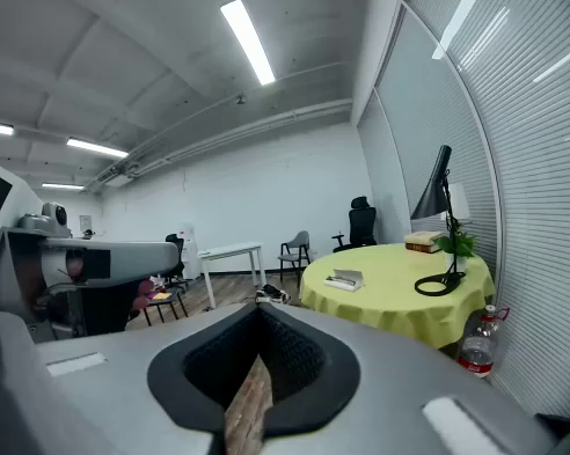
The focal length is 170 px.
Prompt: What's the distance to pixel column 353, row 202 from the camera position?
Options: 2.84 m | 13.21 m | 6.12 m | 1.32 m
Response: 2.84 m

Prompt: What's the spatial distance between pixel column 380, row 188 and pixel column 353, row 202?
Options: 0.97 m | 1.84 m | 0.52 m
Response: 0.52 m

Prompt: How far into the scene is pixel column 223, row 366, counting from the camera?
Options: 0.23 m | 0.13 m | 0.07 m
Response: 0.07 m

Prompt: is the camera less than 1 m away from pixel column 190, row 102
Options: No | Yes
Response: No

